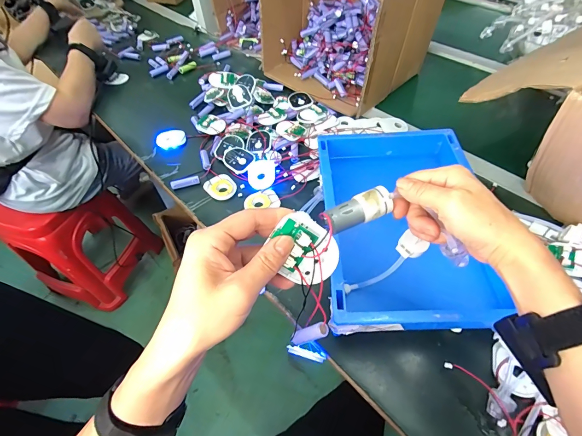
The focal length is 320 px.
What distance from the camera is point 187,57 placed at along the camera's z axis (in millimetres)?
906

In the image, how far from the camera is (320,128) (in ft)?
2.14

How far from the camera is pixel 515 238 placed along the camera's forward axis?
237 mm

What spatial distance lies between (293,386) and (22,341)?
2.607 feet

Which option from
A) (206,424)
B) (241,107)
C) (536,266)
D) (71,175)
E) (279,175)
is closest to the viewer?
(536,266)

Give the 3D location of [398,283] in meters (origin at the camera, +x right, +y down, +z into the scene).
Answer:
(0.135, 0.083, 0.403)

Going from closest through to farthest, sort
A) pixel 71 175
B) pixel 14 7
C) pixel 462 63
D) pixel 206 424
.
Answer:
pixel 462 63 → pixel 71 175 → pixel 206 424 → pixel 14 7

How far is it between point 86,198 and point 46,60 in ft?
1.57

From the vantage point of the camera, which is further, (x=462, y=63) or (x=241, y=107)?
(x=462, y=63)

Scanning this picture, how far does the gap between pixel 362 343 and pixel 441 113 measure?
2.210 feet

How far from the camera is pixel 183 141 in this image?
0.67 metres

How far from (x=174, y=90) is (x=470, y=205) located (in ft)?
2.76

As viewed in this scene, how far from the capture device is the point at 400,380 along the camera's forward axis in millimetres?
366

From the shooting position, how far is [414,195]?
278 mm

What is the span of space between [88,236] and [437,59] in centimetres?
165.6

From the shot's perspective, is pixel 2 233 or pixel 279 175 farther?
pixel 2 233

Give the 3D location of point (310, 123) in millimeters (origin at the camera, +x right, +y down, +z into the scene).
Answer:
(41, -200, 670)

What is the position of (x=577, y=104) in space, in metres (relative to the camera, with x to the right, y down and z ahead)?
(0.356, -0.142, 0.397)

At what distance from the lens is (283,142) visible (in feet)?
2.05

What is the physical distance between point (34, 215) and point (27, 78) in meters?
0.47

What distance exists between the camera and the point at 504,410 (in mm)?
327

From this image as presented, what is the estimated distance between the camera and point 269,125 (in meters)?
0.67

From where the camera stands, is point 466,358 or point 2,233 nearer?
point 466,358
